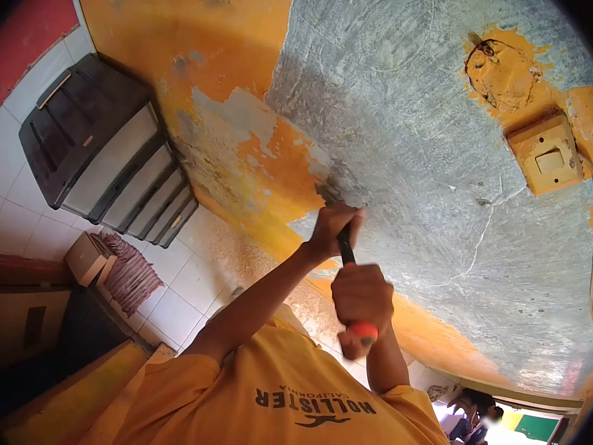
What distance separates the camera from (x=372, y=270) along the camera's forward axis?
0.25 m

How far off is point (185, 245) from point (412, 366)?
2.27 meters

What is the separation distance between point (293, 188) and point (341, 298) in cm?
36.4

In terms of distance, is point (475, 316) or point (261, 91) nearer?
point (261, 91)

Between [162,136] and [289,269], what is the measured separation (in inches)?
23.39

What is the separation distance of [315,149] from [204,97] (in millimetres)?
271

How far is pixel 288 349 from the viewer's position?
0.40 m

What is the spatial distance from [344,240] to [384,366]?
0.23m

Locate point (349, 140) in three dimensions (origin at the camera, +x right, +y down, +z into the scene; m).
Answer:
(0.077, -0.119, 0.310)

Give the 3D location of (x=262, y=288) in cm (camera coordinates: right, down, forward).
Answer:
(-6.2, 11.8, 39.7)

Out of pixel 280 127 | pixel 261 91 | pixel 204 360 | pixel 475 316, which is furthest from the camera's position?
pixel 475 316

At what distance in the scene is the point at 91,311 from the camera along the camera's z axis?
0.90 m

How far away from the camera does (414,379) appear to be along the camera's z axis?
1.76 meters

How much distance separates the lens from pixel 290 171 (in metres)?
0.49

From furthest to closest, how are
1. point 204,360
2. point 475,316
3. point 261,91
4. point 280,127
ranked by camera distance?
point 475,316 > point 280,127 > point 261,91 > point 204,360

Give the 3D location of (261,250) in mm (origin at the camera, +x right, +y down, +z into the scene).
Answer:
(-231, 183, 1502)

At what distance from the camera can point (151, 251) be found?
130.7 centimetres

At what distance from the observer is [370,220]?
0.46 meters

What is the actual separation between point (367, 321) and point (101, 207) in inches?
29.67

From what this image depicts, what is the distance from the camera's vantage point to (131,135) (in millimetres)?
482

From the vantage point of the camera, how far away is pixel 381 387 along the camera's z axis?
0.32 meters

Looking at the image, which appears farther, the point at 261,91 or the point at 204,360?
the point at 261,91
